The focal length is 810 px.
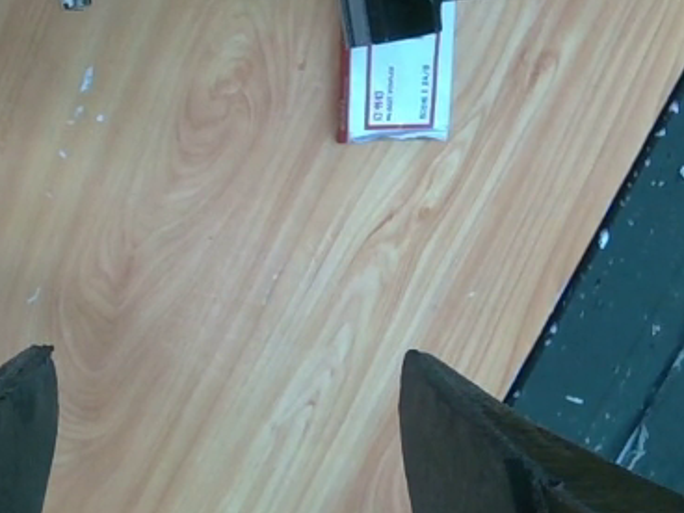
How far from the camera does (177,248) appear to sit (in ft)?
0.961

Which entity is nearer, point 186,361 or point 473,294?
point 186,361

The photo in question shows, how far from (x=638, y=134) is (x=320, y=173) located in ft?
0.442

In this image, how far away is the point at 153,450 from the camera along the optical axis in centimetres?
31.0

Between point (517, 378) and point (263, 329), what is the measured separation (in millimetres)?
118

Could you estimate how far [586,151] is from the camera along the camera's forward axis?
13.34 inches

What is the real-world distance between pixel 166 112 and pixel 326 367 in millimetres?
119

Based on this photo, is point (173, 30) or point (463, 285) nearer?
point (173, 30)

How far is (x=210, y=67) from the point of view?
28.1 centimetres

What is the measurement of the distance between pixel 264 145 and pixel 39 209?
8.4 centimetres

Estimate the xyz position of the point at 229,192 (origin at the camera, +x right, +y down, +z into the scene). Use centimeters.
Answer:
(-4.2, -2.4, 29.4)

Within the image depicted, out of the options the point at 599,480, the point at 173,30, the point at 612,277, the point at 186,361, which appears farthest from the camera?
the point at 612,277

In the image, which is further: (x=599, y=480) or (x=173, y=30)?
(x=173, y=30)

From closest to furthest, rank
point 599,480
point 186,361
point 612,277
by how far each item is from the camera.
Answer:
1. point 599,480
2. point 186,361
3. point 612,277

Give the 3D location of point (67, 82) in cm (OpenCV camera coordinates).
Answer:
(-9.4, -6.0, 26.6)

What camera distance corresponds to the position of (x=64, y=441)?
29.7 centimetres

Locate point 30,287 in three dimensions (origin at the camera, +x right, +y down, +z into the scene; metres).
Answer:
(-0.112, 0.011, 0.279)

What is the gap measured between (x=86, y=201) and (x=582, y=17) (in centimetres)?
20.0

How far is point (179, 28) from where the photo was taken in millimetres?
275

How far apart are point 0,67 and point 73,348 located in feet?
0.340

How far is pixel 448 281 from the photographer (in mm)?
333

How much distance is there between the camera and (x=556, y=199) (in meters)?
0.340

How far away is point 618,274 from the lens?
35.6 centimetres
